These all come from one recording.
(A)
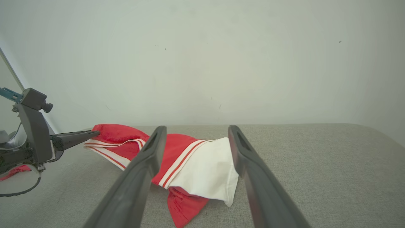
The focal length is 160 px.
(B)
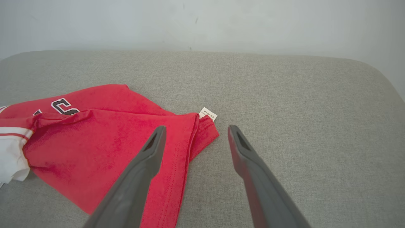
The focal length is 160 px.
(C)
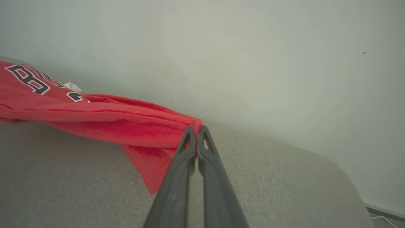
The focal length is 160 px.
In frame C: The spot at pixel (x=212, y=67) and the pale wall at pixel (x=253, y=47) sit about 11 centimeters from each other.
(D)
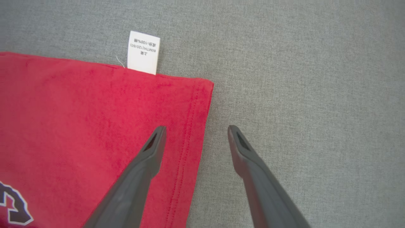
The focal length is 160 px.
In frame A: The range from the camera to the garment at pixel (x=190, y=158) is 27 centimeters.
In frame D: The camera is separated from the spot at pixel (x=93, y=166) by 13 centimeters.
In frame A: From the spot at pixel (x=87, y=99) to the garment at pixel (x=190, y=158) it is 77 centimeters.
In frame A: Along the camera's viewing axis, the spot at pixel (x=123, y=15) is 55 centimeters out.
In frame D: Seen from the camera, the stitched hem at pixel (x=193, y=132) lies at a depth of 14 centimeters.
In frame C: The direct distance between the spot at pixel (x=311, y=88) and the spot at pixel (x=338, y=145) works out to 23 centimeters.
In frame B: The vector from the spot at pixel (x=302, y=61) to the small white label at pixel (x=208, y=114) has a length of 25 centimeters.
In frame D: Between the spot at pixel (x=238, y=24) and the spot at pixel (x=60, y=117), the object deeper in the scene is the spot at pixel (x=238, y=24).
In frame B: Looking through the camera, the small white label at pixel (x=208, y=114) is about 24 centimeters away.
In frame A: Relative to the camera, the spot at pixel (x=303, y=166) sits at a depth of 29 centimeters.
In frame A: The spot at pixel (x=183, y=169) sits 26 centimeters from the camera.
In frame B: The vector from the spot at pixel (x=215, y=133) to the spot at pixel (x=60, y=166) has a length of 22 centimeters.
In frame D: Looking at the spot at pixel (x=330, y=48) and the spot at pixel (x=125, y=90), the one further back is the spot at pixel (x=330, y=48).
